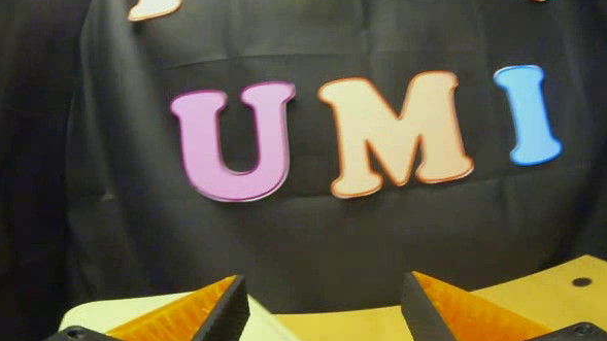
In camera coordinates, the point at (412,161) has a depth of 26.8 in.
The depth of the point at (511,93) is 25.4 in.
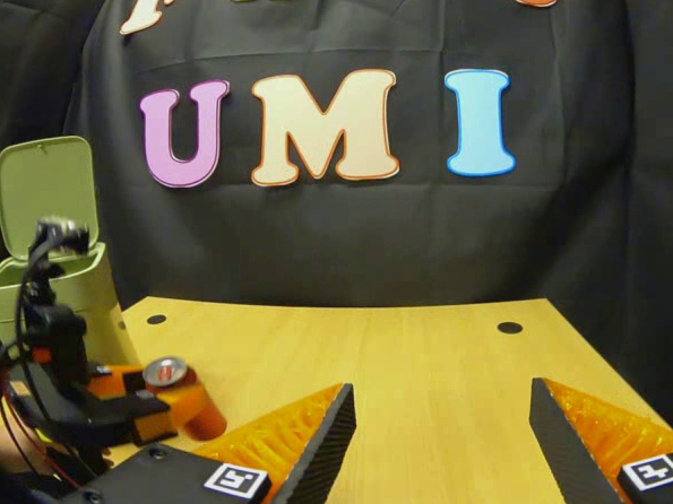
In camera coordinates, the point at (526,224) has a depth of 29.9 in.
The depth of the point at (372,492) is 12.6 in.
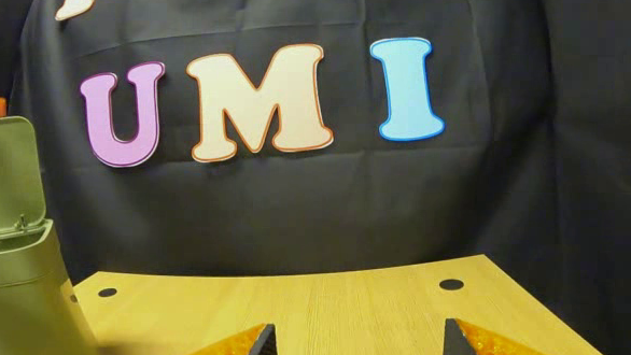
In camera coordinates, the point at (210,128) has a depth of 33.4 in.
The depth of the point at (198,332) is 21.4 in.
